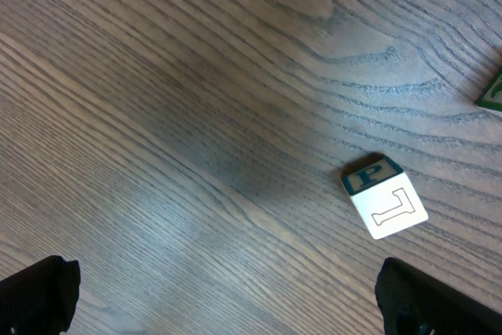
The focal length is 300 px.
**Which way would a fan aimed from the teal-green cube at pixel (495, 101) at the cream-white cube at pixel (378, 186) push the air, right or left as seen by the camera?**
left

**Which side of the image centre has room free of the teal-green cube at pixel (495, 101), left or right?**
left

